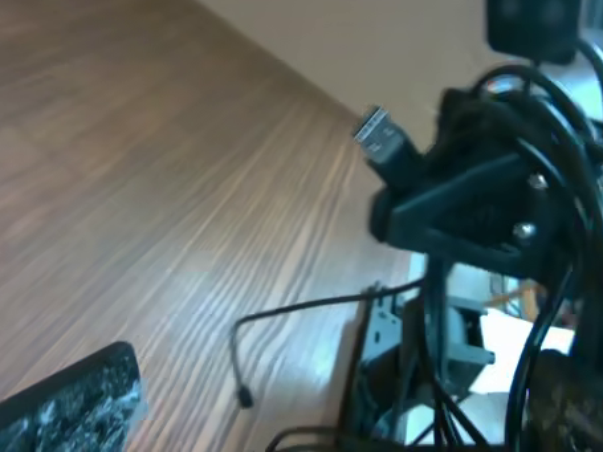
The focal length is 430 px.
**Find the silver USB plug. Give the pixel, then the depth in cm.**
(379, 134), 14.9 cm

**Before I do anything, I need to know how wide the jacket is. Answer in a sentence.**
The camera can't see the jacket from here.

